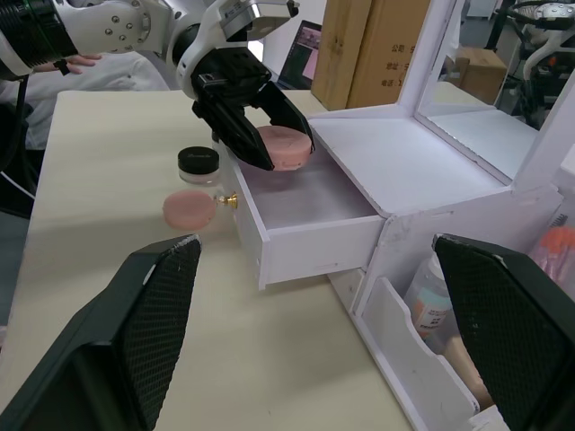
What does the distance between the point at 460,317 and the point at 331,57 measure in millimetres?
678

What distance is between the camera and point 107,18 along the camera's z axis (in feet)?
0.955

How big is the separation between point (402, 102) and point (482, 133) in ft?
0.287

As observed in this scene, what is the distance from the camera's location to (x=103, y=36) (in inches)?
11.74

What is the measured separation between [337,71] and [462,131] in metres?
0.388

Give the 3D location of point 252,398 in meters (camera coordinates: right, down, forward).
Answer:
(-0.025, 0.132, 0.248)

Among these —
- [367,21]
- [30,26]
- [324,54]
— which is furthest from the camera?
[324,54]

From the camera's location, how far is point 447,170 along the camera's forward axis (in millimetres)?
295

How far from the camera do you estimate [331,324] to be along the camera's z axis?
305 mm

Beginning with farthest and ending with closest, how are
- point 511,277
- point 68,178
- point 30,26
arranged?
point 68,178 → point 30,26 → point 511,277

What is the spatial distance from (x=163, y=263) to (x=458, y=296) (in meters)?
0.073

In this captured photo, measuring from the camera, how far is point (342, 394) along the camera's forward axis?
10.18 inches

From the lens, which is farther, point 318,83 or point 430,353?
point 318,83

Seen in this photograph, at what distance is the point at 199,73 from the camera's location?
28.3 cm

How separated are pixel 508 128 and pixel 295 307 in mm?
272

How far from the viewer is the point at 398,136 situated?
34.2 cm

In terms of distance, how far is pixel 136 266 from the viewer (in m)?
0.072

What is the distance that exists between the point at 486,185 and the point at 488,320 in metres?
0.236

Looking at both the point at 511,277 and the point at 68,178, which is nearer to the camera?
the point at 511,277

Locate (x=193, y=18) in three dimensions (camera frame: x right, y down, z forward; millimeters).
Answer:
(-82, -168, 306)

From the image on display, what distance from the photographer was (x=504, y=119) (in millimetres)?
364

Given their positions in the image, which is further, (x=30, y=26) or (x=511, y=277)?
(x=30, y=26)

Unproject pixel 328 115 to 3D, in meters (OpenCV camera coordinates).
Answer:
(0.041, -0.096, 0.355)
